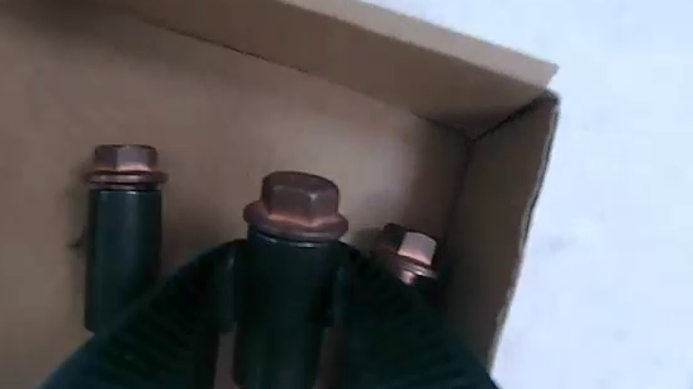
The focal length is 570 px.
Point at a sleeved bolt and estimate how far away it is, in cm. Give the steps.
Pixel: (297, 210)
Opposite edges: (238, 317), (323, 324)
Apparent size = √((323 - 238)² + (324 - 317)²) = 85 px
True size ≈ 1.8 cm
Distance from the camera = focal length · true size / apparent size = 570 · 1.8 / 85 = 12.1 cm
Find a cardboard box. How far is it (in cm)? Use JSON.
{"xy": [262, 0], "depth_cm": 12.3}
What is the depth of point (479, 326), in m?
0.13
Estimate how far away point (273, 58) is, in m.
0.16
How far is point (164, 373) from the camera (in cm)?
8.8
